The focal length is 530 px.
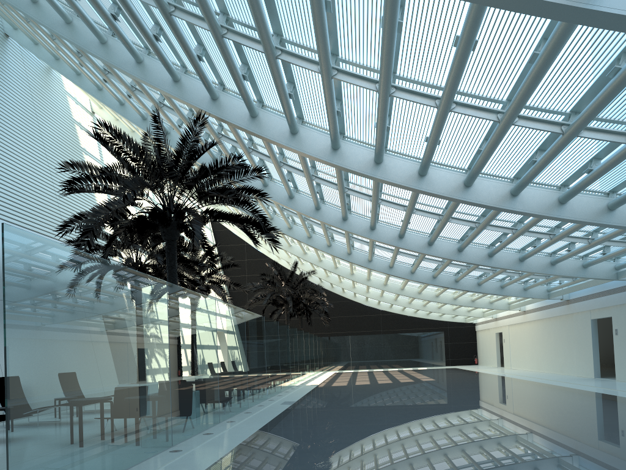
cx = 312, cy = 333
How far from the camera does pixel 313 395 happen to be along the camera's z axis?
61.0ft

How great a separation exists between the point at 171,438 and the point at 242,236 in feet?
116

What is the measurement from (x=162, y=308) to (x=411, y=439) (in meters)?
4.45

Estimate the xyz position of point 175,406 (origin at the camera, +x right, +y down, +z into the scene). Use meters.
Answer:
(-2.24, 1.17, 8.72)

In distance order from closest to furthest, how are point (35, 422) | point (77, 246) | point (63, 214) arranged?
point (35, 422) < point (77, 246) < point (63, 214)

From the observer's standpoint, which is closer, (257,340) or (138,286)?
(138,286)

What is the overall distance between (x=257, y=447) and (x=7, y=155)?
14.2 m

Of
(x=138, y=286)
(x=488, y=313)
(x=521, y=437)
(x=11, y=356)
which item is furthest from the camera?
(x=488, y=313)

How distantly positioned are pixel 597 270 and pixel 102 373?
15.4 m

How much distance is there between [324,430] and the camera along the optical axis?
9916 mm

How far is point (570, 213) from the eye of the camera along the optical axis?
1077cm

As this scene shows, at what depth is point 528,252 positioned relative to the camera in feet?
51.9

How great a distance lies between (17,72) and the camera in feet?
61.6

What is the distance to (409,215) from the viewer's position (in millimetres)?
14305

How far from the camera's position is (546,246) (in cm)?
1442

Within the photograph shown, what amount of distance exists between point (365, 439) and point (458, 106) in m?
5.40

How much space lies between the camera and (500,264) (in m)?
16.8

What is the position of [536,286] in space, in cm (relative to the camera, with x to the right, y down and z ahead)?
(895, -190, 2134)

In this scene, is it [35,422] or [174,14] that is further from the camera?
[174,14]

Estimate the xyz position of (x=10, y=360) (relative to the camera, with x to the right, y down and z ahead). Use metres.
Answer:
(-2.66, 0.23, 4.68)

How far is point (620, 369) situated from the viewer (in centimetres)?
1826

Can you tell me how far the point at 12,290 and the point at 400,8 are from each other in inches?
220

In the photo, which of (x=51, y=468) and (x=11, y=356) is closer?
(x=11, y=356)
